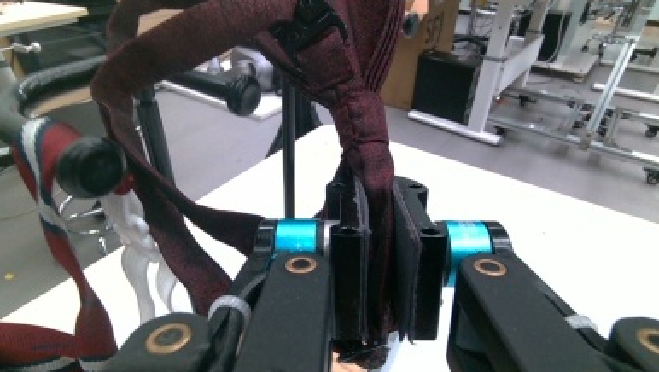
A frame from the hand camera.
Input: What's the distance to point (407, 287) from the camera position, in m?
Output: About 0.083 meters from the camera.
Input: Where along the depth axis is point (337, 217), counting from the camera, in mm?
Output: Approximately 94 millimeters.
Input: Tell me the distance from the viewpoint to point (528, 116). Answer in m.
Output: 2.061 meters or so.
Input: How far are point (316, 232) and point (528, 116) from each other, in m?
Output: Best guess: 2.308 meters.
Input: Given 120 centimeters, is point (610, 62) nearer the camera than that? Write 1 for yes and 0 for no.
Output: 0
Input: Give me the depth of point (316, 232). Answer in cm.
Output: It's about 8.5 centimeters away.
